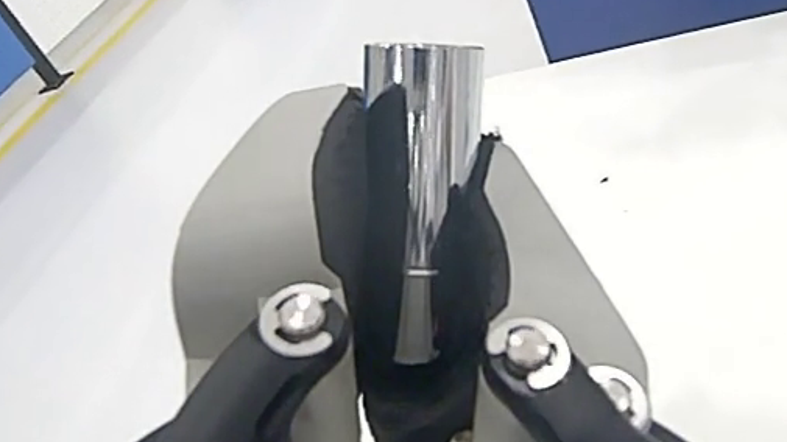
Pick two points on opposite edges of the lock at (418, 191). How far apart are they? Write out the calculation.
True span ~ 4.8 cm
Edges: (411, 355), (425, 44)
Apparent span = sqrt((425 - 411)**2 + (355 - 44)**2) = 311 px
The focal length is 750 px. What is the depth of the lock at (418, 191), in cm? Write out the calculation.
Distance = focal length * true span / apparent span = 750 * 4.8 / 311 = 11.6 cm
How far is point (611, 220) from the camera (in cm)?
52.8
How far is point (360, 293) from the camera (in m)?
0.111
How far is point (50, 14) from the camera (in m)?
3.371
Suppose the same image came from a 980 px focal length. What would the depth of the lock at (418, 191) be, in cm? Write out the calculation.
Distance = focal length * true span / apparent span = 980 * 4.8 / 311 = 15.1 cm
